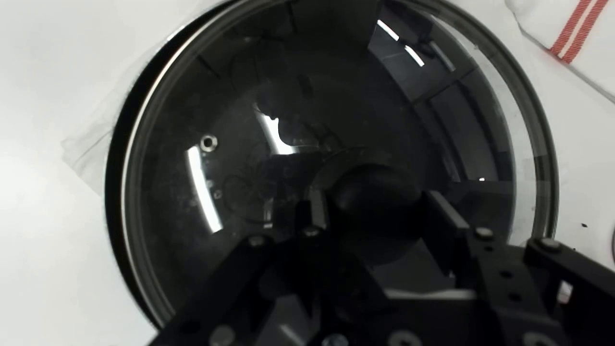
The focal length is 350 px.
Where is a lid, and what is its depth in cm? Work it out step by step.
Pixel: (298, 92)
Edge pixels: (106, 182), (531, 88)
Apparent size = √((531 − 106)² + (182 − 88)²) = 435 px
True size ≈ 25.0 cm
Distance from the camera = focal length × true size / apparent size = 350 × 25.0 / 435 = 20.1 cm
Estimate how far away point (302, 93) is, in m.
0.208
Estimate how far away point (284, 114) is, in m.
0.206
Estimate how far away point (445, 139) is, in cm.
21.9
